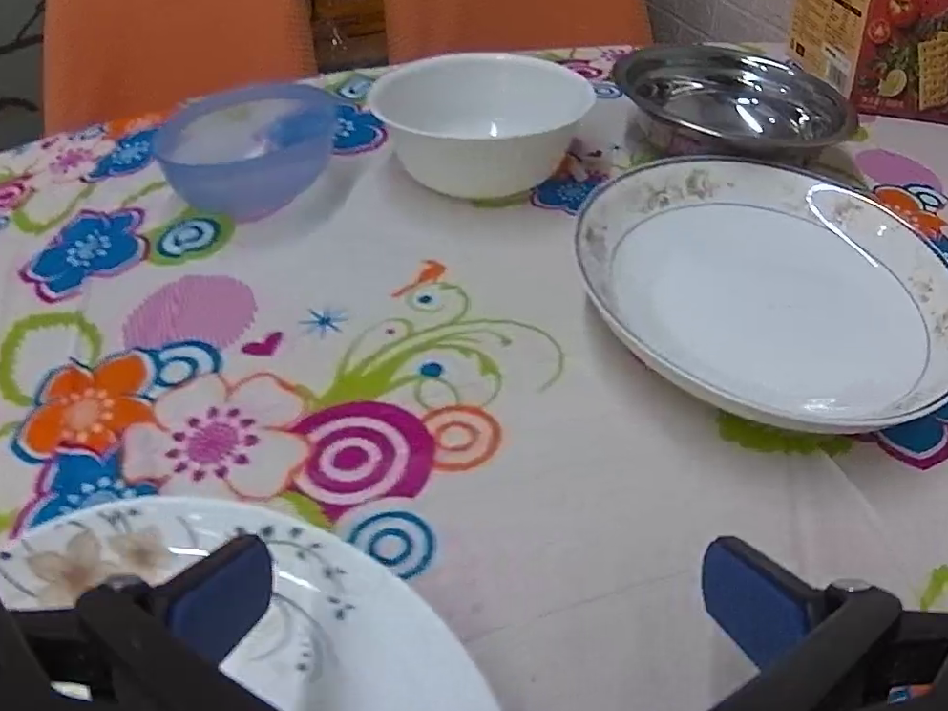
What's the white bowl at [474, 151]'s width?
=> It measures about 9 centimetres.
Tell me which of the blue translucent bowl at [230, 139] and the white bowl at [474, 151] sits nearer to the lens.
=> Pretty sure it's the white bowl.
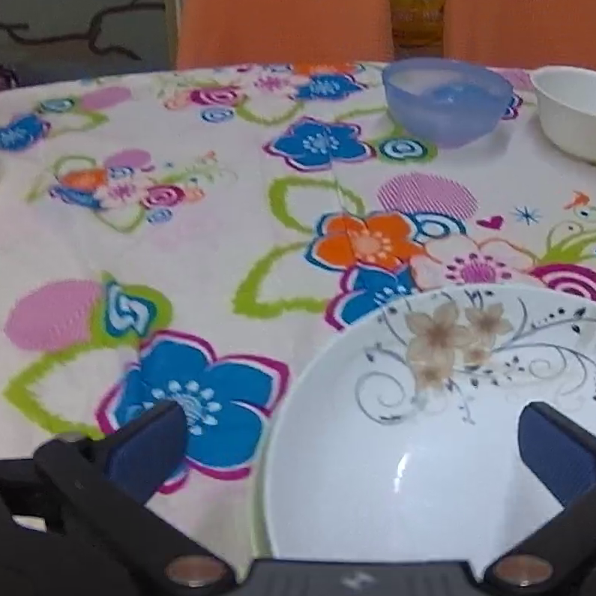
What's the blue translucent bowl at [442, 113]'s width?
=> It measures about 9 centimetres.
